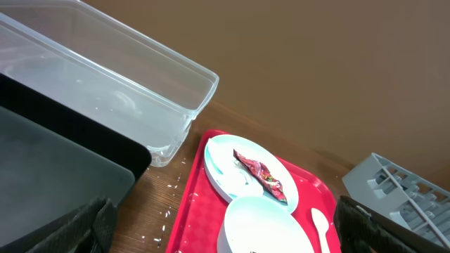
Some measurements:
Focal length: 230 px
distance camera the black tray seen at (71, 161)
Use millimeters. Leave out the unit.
271

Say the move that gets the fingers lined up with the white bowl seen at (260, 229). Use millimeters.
47 right, then 178 down

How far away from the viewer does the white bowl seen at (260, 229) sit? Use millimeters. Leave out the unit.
297

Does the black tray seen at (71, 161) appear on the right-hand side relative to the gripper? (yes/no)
no

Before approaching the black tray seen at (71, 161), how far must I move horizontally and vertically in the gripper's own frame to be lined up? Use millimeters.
184 left, then 84 down

